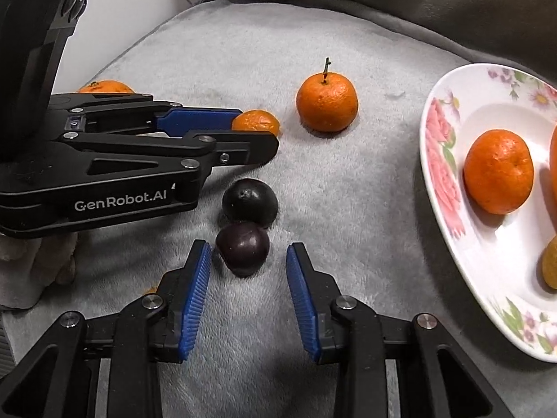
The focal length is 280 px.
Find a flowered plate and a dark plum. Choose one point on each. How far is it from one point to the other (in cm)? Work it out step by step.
Flowered plate: at (469, 103), depth ≈ 11.7 cm
Dark plum: at (242, 243), depth ≈ 11.4 cm
Offset across the image ≈ 14.9 cm
Depth offset = 11.7 - 11.4 = 0.3 cm
Straight-line distance = sqrt(offset across the image^2 + depth offset^2) = sqrt(14.9^2 + 0.3^2) = 14.9 cm
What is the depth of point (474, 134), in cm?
11.5
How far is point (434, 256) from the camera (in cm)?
10.1
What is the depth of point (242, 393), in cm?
8.9
